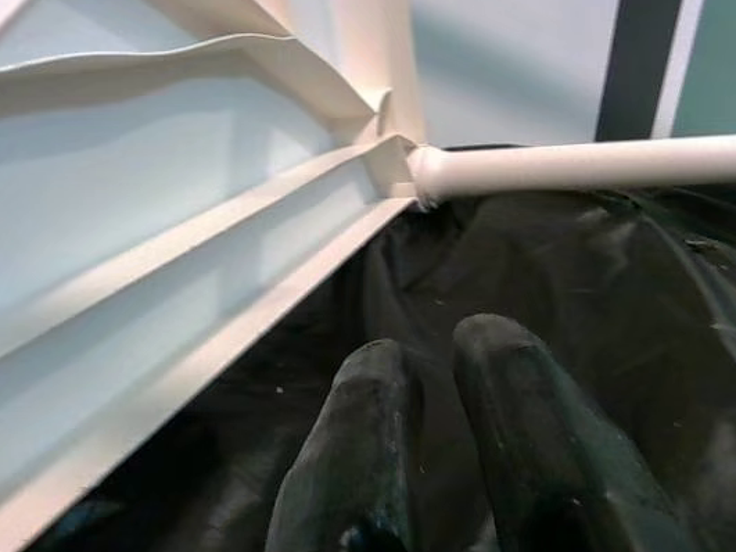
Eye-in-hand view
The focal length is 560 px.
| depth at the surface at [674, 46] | 0.606 m |
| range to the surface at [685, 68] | 0.614 m |
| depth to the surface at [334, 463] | 0.064 m |
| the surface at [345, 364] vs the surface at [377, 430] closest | the surface at [377, 430] |
